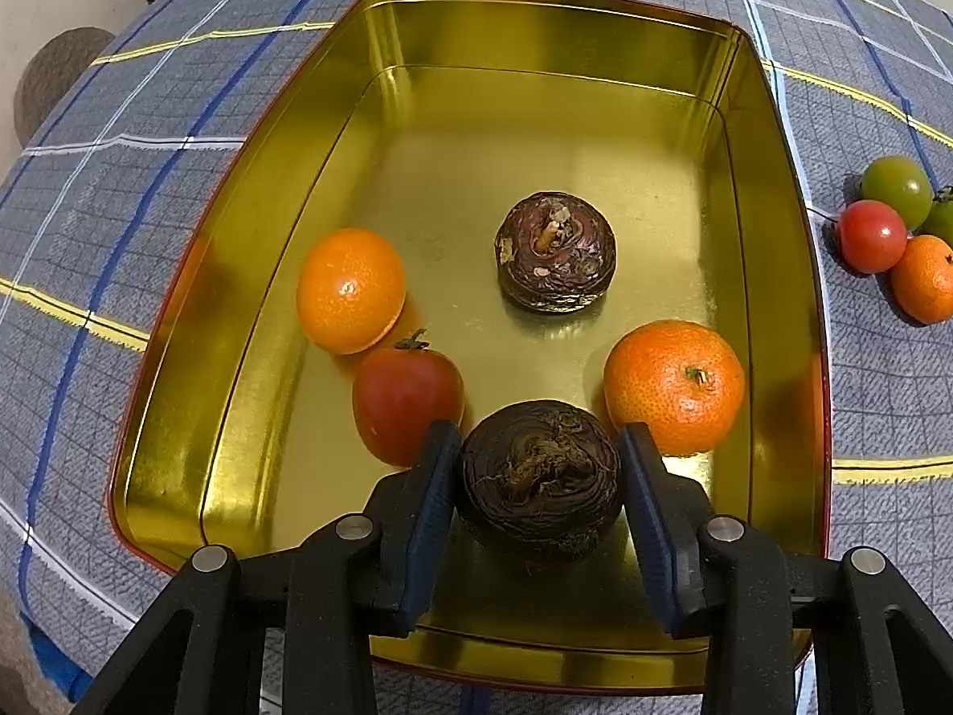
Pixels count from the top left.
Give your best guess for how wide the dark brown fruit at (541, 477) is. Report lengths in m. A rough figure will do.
0.03 metres.

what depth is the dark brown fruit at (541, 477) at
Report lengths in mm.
95 millimetres.

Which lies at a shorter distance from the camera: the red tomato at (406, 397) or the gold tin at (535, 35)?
The red tomato.

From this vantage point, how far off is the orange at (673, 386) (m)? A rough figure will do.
0.12 metres.

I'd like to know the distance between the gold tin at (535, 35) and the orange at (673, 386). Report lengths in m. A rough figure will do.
0.17 metres.

